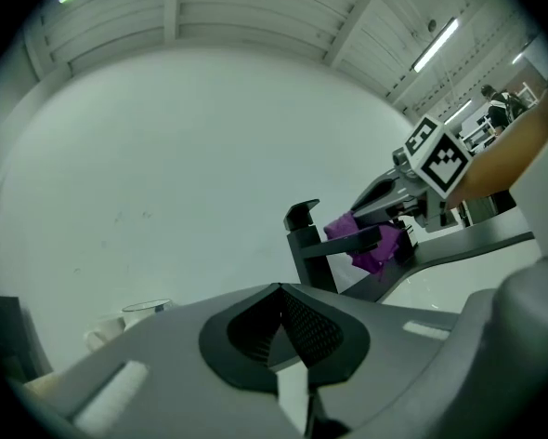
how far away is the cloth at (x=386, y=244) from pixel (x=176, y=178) Around 15.7 inches, point to point.
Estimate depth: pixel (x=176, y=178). Estimated at 10.1 inches.
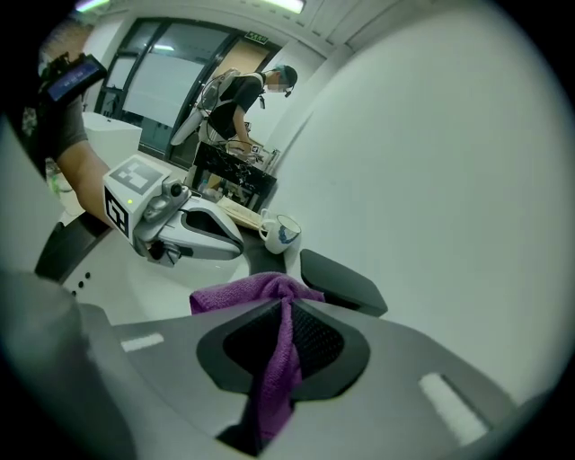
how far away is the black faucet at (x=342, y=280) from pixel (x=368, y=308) Around 1.3 inches, point to point.
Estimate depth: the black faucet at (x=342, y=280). Estimated at 4.0 inches.
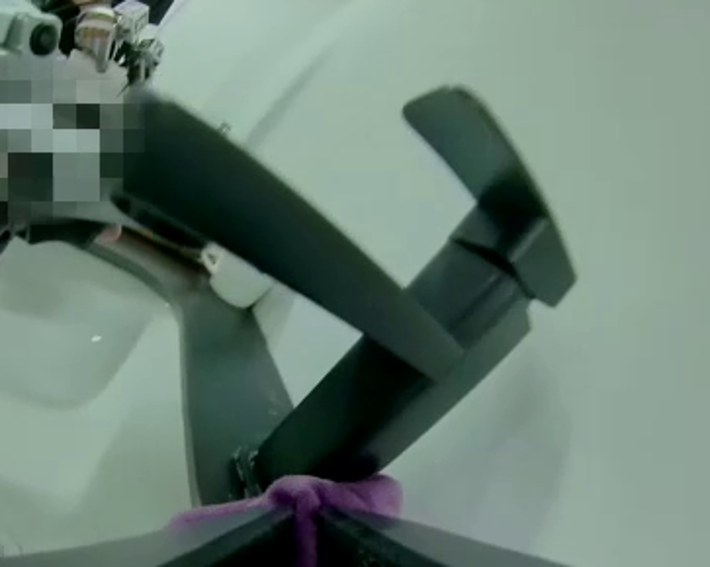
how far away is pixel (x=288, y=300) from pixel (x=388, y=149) Around 8.1 inches, point to point.
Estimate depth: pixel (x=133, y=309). Estimated at 9.1 inches.
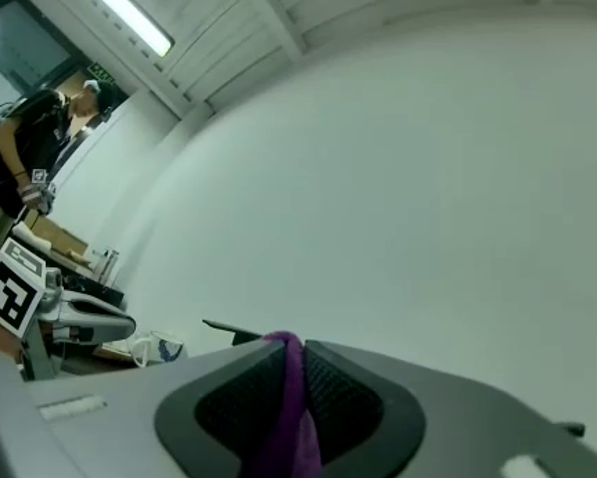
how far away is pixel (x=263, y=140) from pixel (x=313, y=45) Around 55.8 inches, point to point.
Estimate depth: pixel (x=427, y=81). Estimated at 17.4 inches.
